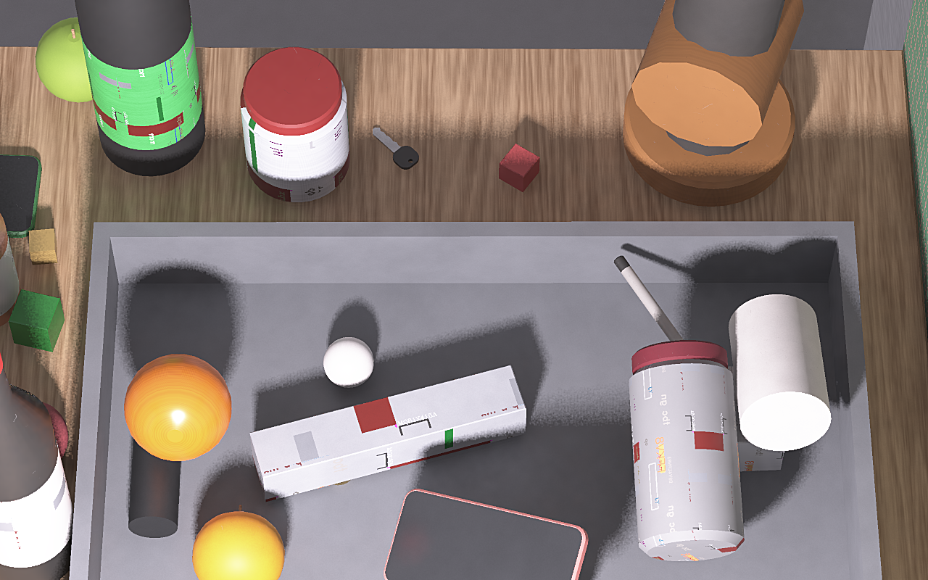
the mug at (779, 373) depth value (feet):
7.5
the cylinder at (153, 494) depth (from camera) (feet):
7.7
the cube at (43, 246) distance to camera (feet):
8.1
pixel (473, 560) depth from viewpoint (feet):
7.4
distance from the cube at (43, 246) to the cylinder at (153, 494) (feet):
0.8
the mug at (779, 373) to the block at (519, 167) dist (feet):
1.1
